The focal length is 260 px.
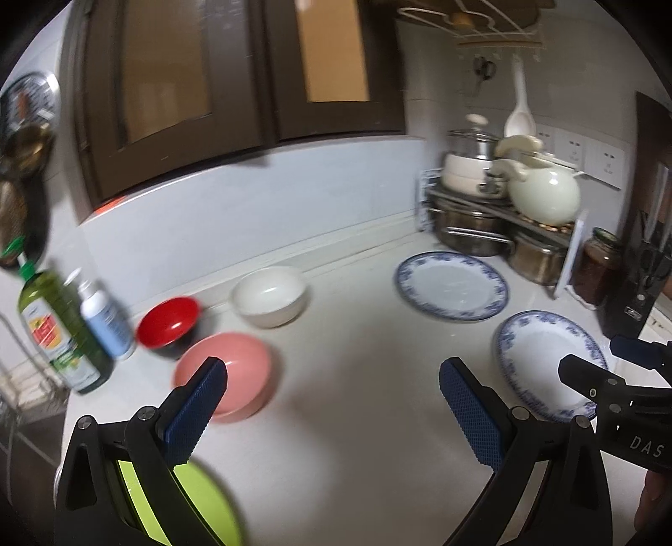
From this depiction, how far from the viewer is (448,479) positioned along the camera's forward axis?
0.18m

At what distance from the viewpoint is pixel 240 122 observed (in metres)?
0.32

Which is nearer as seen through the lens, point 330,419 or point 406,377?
point 330,419

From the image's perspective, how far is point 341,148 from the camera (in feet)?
1.51

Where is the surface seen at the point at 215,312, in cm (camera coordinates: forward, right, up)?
(45.1, -22.3, -5.1)

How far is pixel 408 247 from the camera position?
23.12 inches

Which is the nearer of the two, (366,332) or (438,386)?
(438,386)

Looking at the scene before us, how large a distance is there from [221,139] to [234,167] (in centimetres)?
6.0

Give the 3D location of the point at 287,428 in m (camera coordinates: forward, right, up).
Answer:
(0.258, -0.052, -0.162)

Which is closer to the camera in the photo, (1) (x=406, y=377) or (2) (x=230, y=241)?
(1) (x=406, y=377)

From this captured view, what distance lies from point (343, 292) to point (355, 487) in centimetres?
32.8

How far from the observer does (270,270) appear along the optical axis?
454 millimetres

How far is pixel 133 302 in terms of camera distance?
0.38 meters

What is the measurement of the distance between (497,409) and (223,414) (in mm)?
243

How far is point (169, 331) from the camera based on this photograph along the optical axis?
37.4 cm

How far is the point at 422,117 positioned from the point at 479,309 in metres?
0.49

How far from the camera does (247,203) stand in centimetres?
42.6

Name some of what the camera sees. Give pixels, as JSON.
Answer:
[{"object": "green plate", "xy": [202, 504]}]
